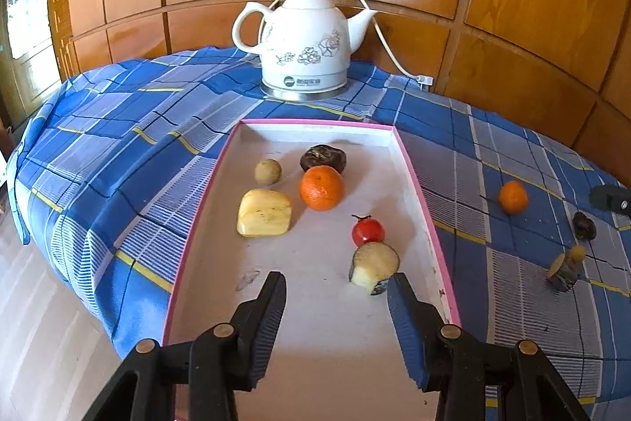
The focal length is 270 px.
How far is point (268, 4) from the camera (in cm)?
47.1
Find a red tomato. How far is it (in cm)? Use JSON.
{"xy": [367, 231], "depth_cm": 21.0}
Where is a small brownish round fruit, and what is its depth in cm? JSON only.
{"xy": [267, 171], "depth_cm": 24.8}
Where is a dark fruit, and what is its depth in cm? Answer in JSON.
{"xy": [323, 158], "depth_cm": 26.1}
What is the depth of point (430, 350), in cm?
6.7
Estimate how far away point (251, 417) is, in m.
0.12
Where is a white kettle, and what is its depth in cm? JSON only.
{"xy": [305, 45], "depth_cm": 33.8}
